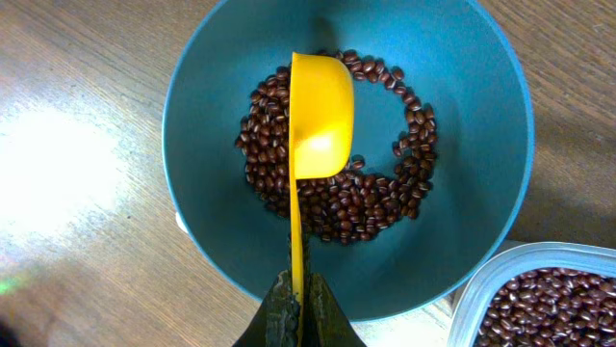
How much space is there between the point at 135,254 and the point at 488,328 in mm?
295

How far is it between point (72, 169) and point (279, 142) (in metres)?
0.226

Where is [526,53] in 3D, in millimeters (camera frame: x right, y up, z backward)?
(149, 81, -209)

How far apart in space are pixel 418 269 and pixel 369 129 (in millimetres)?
87

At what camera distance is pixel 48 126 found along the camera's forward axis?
294 mm

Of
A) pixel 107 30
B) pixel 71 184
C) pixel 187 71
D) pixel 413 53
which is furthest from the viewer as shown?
pixel 71 184

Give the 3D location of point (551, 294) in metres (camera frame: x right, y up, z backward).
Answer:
(0.151, -0.074, -0.190)

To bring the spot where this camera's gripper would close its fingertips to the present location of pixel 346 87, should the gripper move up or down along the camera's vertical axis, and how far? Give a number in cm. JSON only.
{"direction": "up", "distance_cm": 7.5}

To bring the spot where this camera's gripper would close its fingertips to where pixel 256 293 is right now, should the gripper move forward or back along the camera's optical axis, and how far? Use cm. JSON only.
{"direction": "forward", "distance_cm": 6.7}

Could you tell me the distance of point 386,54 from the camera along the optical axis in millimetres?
187

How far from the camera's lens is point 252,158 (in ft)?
0.683

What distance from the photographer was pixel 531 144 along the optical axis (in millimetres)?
125

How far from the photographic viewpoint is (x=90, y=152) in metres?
0.288

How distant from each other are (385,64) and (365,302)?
5.38 inches

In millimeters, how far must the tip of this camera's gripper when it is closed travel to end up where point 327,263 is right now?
101

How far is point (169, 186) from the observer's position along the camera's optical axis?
0.159 m

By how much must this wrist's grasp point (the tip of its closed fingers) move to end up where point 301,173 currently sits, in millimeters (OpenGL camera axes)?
(-1, 34, -55)

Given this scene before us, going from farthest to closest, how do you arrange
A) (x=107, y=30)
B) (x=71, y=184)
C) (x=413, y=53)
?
1. (x=71, y=184)
2. (x=107, y=30)
3. (x=413, y=53)

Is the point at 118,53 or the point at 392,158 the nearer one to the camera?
the point at 392,158

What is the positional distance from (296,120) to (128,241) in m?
0.243

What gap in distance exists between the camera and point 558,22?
0.666ft

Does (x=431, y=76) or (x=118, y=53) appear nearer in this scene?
(x=431, y=76)

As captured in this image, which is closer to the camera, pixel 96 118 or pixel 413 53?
pixel 413 53

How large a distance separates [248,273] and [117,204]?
0.626 feet

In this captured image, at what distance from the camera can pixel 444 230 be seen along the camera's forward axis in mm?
170

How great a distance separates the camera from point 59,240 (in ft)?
1.020

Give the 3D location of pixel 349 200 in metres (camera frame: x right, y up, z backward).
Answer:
(0.029, -0.017, -0.200)
